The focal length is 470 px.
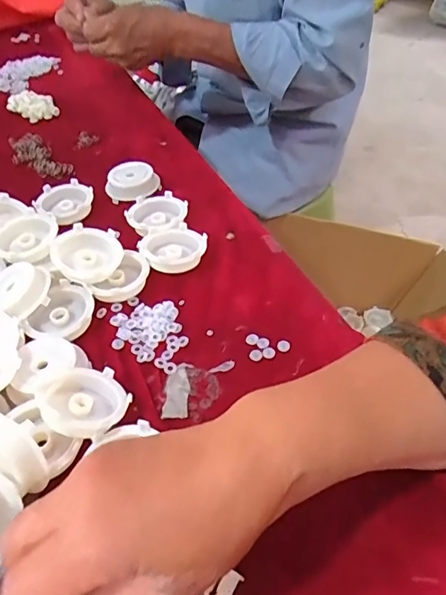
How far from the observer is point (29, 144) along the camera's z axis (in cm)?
60.1

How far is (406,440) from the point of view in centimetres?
24.5

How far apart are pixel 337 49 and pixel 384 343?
1.720ft

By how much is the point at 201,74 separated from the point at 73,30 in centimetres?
23.3

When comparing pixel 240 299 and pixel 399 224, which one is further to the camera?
pixel 399 224

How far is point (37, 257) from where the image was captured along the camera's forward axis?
41.3 centimetres

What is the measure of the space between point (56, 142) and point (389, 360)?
530mm

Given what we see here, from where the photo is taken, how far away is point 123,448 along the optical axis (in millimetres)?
215

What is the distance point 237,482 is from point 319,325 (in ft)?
0.621

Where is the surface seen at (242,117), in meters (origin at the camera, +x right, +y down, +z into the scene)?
(0.032, -0.299, 0.781)

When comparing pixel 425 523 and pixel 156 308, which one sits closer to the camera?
pixel 425 523

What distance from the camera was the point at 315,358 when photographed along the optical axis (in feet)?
1.138

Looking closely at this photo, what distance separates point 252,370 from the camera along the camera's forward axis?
34.6cm

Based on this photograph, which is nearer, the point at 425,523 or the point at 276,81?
the point at 425,523

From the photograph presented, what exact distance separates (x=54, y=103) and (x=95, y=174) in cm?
20.4

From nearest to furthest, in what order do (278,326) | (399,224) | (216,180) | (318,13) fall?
1. (278,326)
2. (216,180)
3. (318,13)
4. (399,224)

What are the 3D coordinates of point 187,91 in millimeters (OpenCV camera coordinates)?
(-73, -431, 983)

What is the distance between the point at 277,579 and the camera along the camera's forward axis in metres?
0.249

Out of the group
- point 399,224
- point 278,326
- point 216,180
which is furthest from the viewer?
point 399,224

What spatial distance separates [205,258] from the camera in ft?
1.405

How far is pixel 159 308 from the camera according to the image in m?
0.387

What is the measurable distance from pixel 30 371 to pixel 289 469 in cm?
21.4

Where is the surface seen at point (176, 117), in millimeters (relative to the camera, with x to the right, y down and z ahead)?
(-86, -335, 874)
